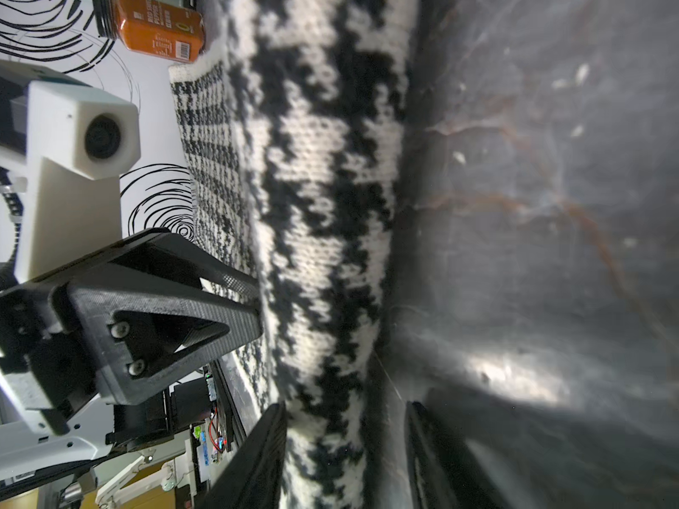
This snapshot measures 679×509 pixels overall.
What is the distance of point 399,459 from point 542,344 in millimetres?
76

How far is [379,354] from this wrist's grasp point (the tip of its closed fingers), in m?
0.027

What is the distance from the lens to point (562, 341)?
60 millimetres

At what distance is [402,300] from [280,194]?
55 millimetres

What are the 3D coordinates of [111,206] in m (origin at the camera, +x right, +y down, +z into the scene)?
(-0.120, -0.024, 0.152)

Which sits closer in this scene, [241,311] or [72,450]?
[241,311]

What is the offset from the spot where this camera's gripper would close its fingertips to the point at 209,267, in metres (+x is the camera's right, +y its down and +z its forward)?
(-0.073, -0.044, 0.062)

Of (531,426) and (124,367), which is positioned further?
(124,367)

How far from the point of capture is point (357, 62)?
59 millimetres

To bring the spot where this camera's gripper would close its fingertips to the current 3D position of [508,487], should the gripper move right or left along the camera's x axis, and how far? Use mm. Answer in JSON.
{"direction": "right", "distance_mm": 42}

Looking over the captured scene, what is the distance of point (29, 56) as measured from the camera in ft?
1.776

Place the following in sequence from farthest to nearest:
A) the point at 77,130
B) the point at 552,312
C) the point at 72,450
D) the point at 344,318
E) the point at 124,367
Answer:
the point at 72,450 > the point at 124,367 > the point at 77,130 > the point at 344,318 > the point at 552,312

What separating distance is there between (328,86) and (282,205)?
0.093 feet

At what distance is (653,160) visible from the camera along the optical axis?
4.7cm

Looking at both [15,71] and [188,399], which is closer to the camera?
[15,71]

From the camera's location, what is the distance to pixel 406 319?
10.1 cm

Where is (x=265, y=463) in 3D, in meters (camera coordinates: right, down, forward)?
(-0.019, 0.049, 0.073)

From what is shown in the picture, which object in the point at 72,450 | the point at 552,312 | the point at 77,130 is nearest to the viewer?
the point at 552,312

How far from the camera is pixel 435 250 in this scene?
87mm

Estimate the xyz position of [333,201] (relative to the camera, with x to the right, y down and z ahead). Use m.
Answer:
(-0.001, -0.012, 0.070)

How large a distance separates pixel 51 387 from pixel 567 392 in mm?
188

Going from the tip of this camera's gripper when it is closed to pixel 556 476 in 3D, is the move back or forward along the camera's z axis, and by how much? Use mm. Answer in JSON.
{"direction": "back", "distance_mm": 32}

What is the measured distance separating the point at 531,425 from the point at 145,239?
0.194 meters

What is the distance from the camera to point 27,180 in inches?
4.87

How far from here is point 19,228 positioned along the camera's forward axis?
0.131 meters

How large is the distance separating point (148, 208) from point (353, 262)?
75.6cm

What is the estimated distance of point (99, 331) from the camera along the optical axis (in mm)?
134
